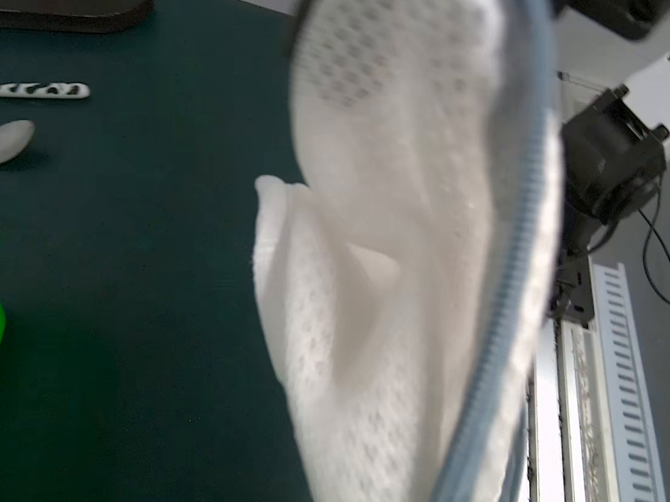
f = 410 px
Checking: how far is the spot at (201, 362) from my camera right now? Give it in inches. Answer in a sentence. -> From where the picture was taken, the spot at (201, 362) is about 13.1in away.
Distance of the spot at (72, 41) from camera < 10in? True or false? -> False
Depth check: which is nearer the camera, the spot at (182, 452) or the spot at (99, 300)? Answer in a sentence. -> Comparing the spot at (182, 452) with the spot at (99, 300), the nearer to the camera is the spot at (182, 452).
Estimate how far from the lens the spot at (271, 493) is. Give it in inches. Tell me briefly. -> Measured from the camera, the spot at (271, 493) is 11.3in away.
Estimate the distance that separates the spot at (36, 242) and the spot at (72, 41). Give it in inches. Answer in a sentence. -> distance from the spot at (36, 242) to the spot at (72, 41) is roughly 10.1in
